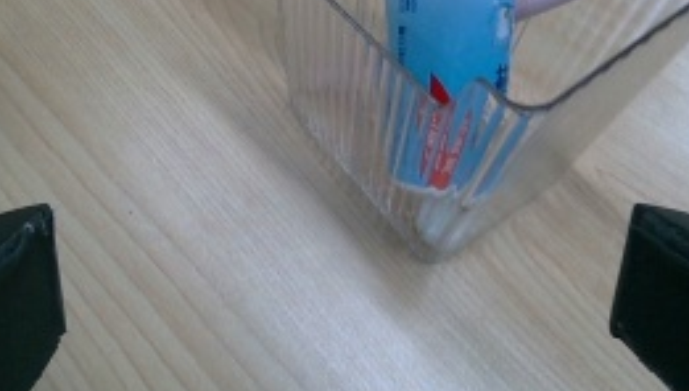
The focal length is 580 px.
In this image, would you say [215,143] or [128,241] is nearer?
[128,241]

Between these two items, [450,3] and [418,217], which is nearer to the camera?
[450,3]

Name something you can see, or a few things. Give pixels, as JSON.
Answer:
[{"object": "clear ribbed plastic holder", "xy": [465, 125]}]

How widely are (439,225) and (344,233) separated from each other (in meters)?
0.04

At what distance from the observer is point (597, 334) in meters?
0.22

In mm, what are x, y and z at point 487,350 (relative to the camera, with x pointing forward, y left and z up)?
(211, -50, -55)

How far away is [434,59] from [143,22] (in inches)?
6.40

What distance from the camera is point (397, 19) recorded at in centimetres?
19.1

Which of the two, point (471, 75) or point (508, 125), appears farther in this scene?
point (471, 75)

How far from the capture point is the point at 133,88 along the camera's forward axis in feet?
0.84

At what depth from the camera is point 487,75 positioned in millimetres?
183

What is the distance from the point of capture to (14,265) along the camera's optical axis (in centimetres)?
7.0

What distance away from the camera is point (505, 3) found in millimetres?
176

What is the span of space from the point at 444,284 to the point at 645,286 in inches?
5.30

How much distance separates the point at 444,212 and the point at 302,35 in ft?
0.25

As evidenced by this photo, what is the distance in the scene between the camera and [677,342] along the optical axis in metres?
0.08

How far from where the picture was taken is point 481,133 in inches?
5.74

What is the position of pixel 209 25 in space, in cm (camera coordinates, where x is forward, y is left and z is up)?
(27.6, 6.7, 8.4)
